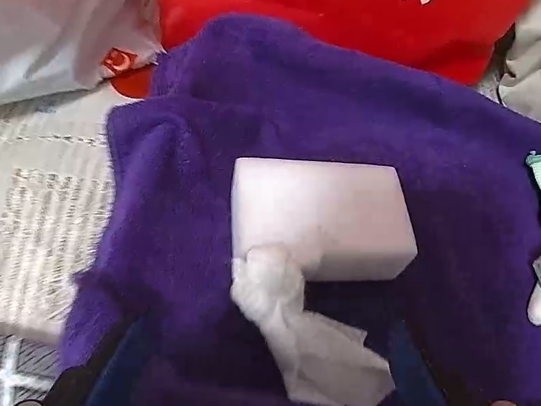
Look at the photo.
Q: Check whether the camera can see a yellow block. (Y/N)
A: N.
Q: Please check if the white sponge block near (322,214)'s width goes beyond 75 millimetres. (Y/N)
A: N.
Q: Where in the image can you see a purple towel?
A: (342,138)
